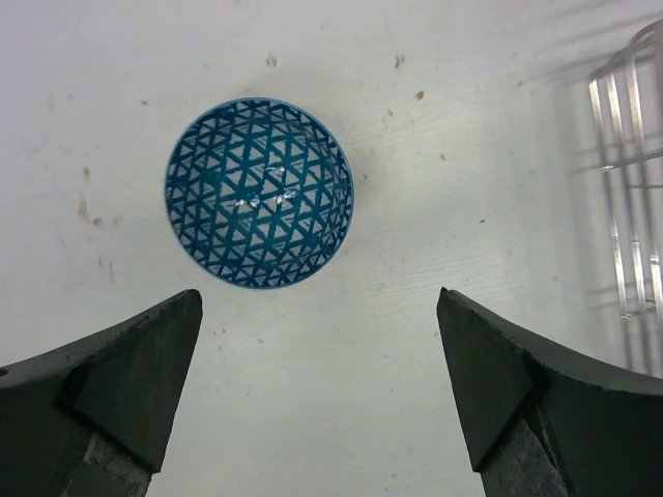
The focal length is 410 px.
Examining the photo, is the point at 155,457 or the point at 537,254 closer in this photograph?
the point at 155,457

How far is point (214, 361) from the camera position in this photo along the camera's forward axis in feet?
1.092

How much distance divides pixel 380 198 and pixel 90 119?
8.88 inches

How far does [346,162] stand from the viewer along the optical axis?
24.2cm

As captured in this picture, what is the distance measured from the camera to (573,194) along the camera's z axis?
0.993ft

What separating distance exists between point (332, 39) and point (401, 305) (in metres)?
0.205

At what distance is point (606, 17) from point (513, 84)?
0.077m

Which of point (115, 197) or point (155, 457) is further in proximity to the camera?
point (115, 197)

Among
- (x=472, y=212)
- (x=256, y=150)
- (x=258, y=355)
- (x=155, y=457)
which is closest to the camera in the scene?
(x=155, y=457)

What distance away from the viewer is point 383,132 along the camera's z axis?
297 mm

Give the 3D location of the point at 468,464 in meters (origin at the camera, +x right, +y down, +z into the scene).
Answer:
(0.113, 0.184, 0.346)

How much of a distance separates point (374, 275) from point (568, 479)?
9.71 inches

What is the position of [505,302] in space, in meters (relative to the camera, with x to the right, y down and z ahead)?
(0.132, 0.040, 0.319)

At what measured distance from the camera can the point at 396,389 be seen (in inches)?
13.17

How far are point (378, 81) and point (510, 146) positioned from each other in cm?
10.8

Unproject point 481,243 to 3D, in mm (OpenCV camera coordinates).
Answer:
(110, -6, 311)

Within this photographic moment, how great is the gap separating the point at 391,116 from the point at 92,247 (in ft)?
0.830

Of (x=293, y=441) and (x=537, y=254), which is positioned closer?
(x=537, y=254)

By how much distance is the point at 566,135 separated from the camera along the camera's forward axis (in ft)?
0.968

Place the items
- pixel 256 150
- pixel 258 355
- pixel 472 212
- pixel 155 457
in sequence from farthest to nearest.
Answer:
pixel 258 355 > pixel 472 212 > pixel 256 150 > pixel 155 457

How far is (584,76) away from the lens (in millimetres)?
288

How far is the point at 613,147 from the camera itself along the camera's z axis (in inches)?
11.65

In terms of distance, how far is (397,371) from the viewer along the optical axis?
331 millimetres
